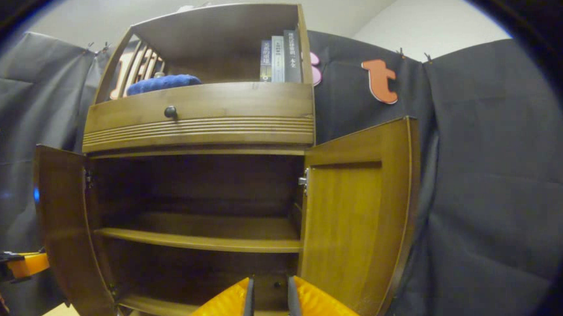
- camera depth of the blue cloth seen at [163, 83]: 39.4 cm
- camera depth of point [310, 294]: 9.9 cm
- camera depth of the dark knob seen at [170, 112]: 34.9 cm
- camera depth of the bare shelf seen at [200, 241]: 39.2 cm
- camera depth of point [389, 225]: 13.5 cm
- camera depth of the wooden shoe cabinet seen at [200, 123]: 36.3 cm
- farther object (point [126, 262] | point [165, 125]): Point [126, 262]
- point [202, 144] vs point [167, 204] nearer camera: Point [202, 144]
